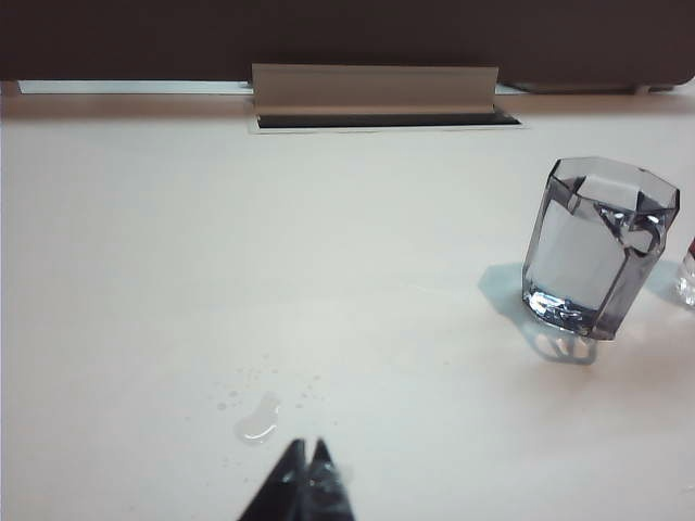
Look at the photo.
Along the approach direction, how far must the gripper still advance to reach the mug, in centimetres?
About 20.2 centimetres.

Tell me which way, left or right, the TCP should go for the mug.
Right.

